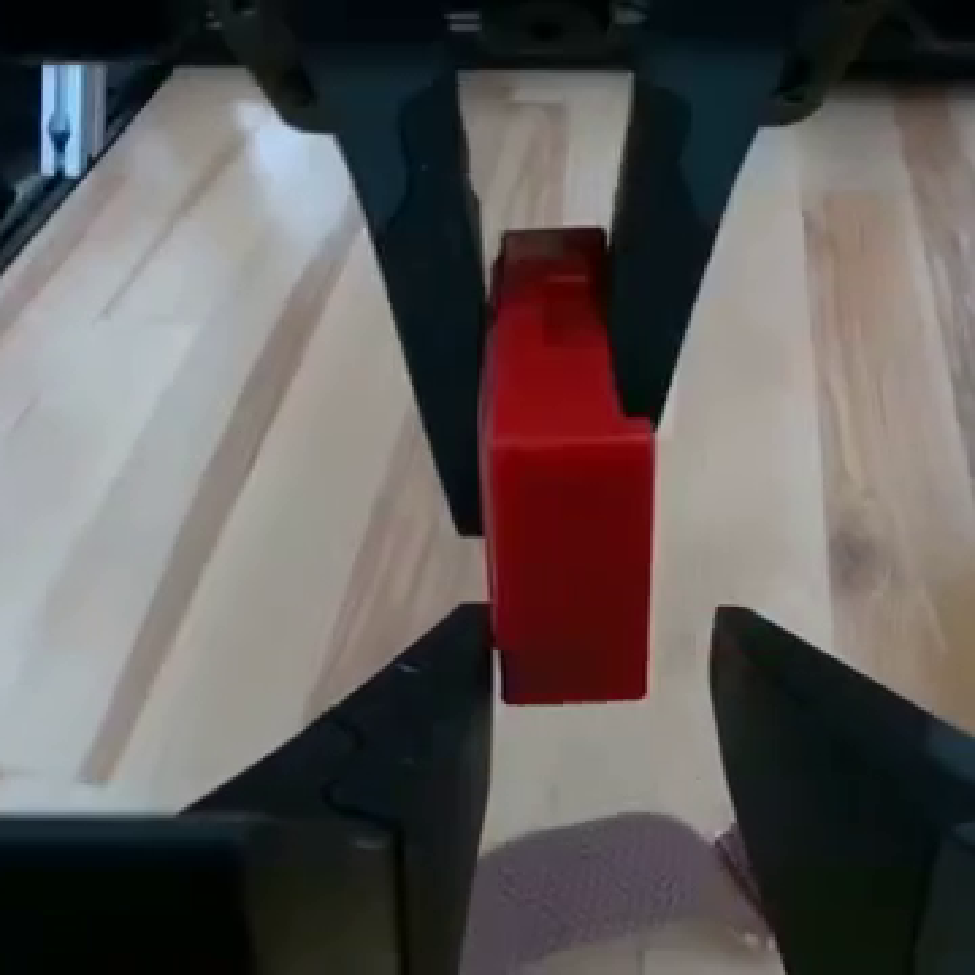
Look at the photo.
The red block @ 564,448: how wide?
1.6 cm
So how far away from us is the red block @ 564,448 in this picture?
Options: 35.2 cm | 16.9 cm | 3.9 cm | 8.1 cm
8.1 cm
